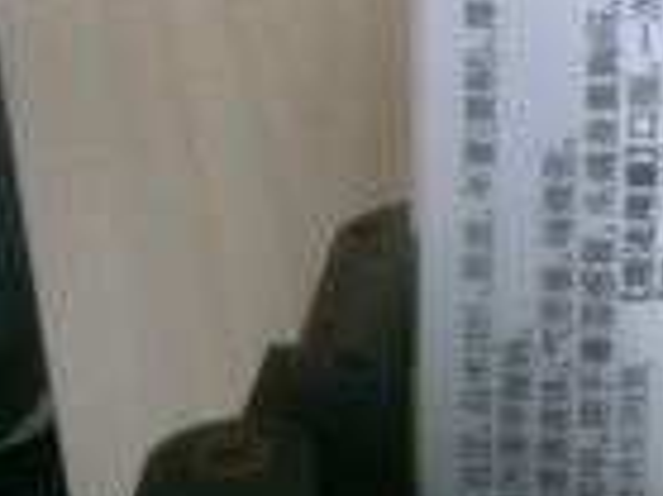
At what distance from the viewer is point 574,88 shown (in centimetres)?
6.6

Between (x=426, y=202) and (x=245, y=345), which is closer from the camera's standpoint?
(x=426, y=202)

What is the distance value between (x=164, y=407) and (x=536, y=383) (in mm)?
166

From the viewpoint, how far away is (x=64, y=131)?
0.22 meters

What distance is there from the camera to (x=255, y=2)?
215 mm

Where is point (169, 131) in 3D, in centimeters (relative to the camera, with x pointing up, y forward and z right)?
(2.4, 22.0, -3.3)

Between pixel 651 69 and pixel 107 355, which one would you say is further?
pixel 107 355

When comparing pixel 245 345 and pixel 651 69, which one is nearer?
pixel 651 69

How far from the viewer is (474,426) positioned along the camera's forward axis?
0.233 feet

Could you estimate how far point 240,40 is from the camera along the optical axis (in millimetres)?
216

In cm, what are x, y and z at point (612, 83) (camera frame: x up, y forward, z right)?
(1.1, 6.6, 1.8)

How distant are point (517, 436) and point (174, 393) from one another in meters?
0.16

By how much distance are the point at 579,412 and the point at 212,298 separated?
0.520 feet

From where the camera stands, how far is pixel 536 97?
0.07m

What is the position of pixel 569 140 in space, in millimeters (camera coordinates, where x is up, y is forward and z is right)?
(7, 67, 16)

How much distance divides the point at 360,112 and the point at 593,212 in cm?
15.0

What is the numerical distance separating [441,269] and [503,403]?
0.01 meters

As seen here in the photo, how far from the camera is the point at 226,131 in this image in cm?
21.9

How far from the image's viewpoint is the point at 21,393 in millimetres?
320

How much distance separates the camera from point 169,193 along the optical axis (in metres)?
0.22

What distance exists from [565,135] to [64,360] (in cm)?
17.8
